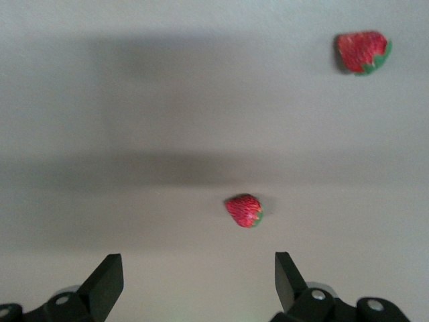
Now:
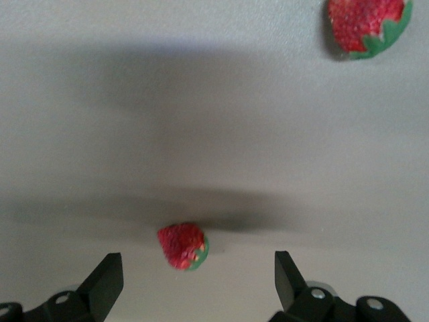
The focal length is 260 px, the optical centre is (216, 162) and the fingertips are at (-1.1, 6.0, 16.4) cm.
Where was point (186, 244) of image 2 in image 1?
[248, 209]
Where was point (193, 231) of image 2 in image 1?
[252, 200]
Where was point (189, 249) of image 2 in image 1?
[250, 212]
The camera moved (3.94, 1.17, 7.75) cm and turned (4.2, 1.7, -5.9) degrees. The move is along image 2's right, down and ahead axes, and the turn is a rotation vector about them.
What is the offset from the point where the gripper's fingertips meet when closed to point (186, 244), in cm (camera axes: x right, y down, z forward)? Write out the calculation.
Match in image 1: (248, 209)
Lens distortion: small
With the camera's turn undone = (248, 209) rotated by (-4.2, -1.7, 5.9) degrees = (235, 231)
Shift in x = 235 − 186 = 49 px
Pixels from centre = 235 − 216 = 19 px
Depth = (focal length × move right − pixels from centre × move ahead) / shift = (260 × 3.94 − 19 × 7.75) / 49 = (1024.4 − 147.25) / 49 = 877.15 / 49 = 17.9 cm
Right of the camera = (x − centre x) × depth / focal length = (186 − 216) × 17.9 / 260 = -2.1 cm
Down from the camera = (y − centre y) × depth / focal length = (244 − 162) × 17.9 / 260 = 5.6 cm
From the fingertips = (right, down, depth) − fingertips = (-2.1, 5.6, 17.9) − (-1.1, 6.0, 16.4) = (-1.0, -0.4, 1.5) cm
Is that point where the fingertips would close? maybe
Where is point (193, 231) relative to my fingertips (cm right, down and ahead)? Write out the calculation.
Match in image 1: (252, 200)
Lens distortion: small
With the camera's turn undone = (252, 200) rotated by (-4.2, -1.7, 5.9) degrees = (240, 223)
Shift in x = 240 − 193 = 47 px
Pixels from centre = 240 − 216 = 24 px
Depth = (focal length × move right − pixels from centre × move ahead) / shift = (260 × 3.94 − 24 × 7.75) / 47 = (1024.4 − 186) / 47 = 838.4 / 47 = 17.8 cm
Right of the camera = (x − centre x) × depth / focal length = (193 − 216) × 17.8 / 260 = -1.6 cm
Down from the camera = (y − centre y) × depth / focal length = (231 − 162) × 17.8 / 260 = 4.7 cm
From the fingertips = (right, down, depth) − fingertips = (-1.6, 4.7, 17.8) − (-1.1, 6.0, 16.4) = (-0.5, -1.3, 1.4) cm
Is that point where the fingertips would close? maybe
